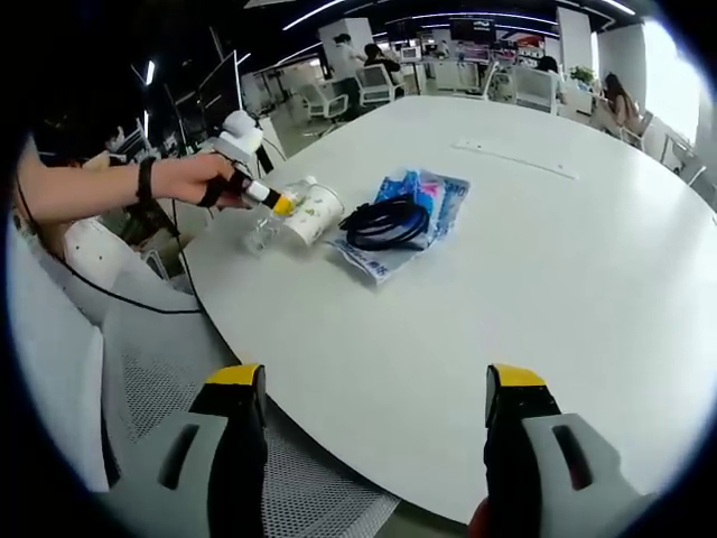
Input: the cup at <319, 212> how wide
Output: 53mm
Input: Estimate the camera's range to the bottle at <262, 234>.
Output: 372mm
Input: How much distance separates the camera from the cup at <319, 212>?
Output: 325mm
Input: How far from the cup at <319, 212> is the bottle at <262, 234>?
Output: 124mm
